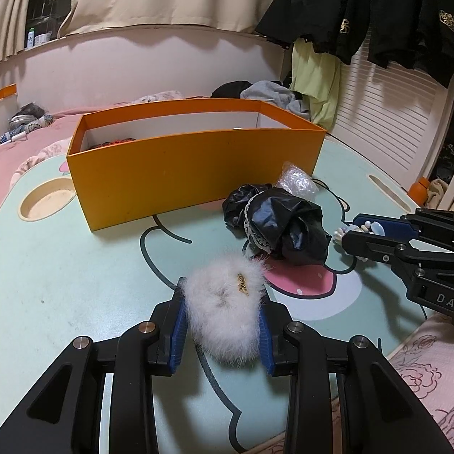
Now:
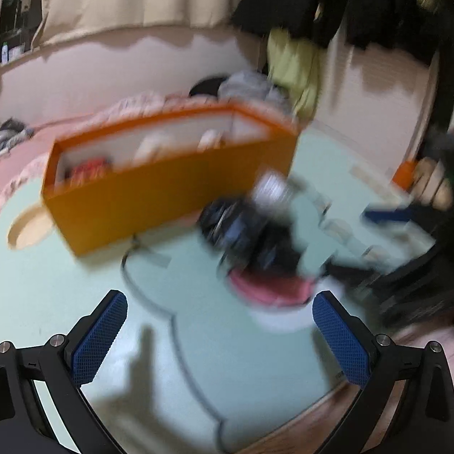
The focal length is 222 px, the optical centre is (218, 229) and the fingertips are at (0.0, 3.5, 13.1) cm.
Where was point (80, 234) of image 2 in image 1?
[99, 207]
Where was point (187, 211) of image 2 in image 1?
[209, 198]
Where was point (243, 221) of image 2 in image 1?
[272, 203]
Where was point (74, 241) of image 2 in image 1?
[92, 214]
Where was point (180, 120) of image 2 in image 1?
[207, 111]
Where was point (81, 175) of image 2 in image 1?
[108, 146]
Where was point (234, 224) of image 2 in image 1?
[262, 207]
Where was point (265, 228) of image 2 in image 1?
[298, 207]
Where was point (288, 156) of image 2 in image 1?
[315, 155]
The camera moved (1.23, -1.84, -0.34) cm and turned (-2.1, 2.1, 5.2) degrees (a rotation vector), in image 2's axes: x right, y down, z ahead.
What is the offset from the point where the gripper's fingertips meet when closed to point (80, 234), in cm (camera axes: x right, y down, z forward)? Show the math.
Same point in image 1: (99, 207)
Lens distortion: too large to triangulate
Depth by eye ≈ 14.6 cm
Right of the camera ≈ -10.6 cm
Down from the camera ≈ 0.4 cm
Offset = (right, down, depth) - fingertips = (-10.6, 0.4, 14.6) - (0.0, 3.5, 13.1) = (-10.6, -3.1, 1.5) cm
If I closed now, would that point be between the fingertips? no
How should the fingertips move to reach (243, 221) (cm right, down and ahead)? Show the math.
Same point in image 1: (272, 203)
Lens distortion: small
Corrected for the turn = (272, 203) rotated by (2.1, -2.1, -5.2) degrees = (261, 191)
Disparity in y = 191 - 221 = -30 px
Pixels from centre = 191 - 229 = -38 px
Depth = (focal length × move down - pixels from centre × move ahead) / disparity = (222 × (-1.84) - (-38) × (-0.34)) / (-30) = (-408.48 - 12.92) / (-30) = -421.4 / (-30) = 14.0 cm
Right of the camera = (x - centre x) × depth / focal length = (243 - 218) × 14.0 / 222 = 1.6 cm
Down from the camera = (y - centre y) × depth / focal length = (221 - 229) × 14.0 / 222 = -0.5 cm
Offset = (right, down, depth) - fingertips = (1.6, -0.5, 14.0) - (0.0, 3.5, 13.1) = (1.6, -4.0, 0.9) cm
If I closed now, would that point be between the fingertips? no
